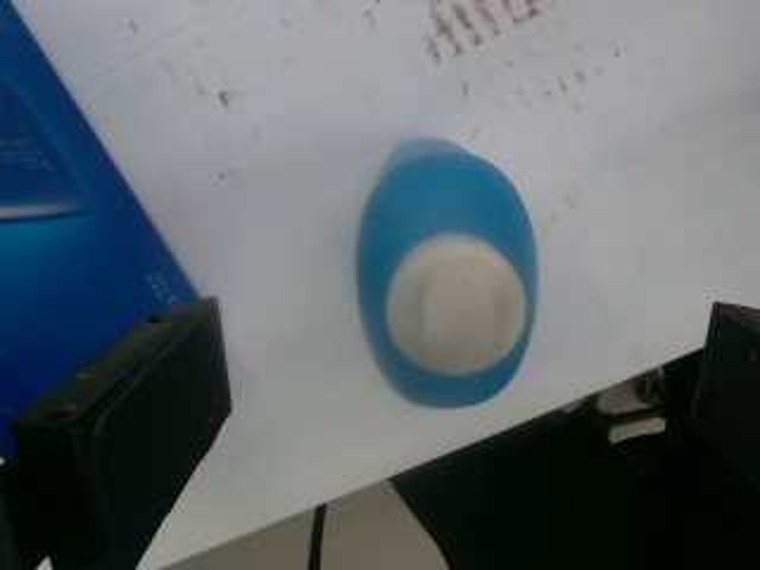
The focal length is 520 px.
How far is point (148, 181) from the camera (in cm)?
28.2
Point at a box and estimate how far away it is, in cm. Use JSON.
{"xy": [39, 262], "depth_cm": 20.4}
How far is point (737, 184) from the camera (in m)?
0.282
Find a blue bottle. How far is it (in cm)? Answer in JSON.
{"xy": [445, 250], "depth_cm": 11.6}
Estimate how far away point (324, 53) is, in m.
0.265
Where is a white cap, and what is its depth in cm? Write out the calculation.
Position in the image: (454, 293)
Edges: (388, 305), (526, 305)
Apparent span = 526 − 388 = 138 px
True span ≈ 3.1 cm
Distance from the camera = focal length × true span ÷ apparent span = 520 × 3.1 ÷ 138 = 11.7 cm
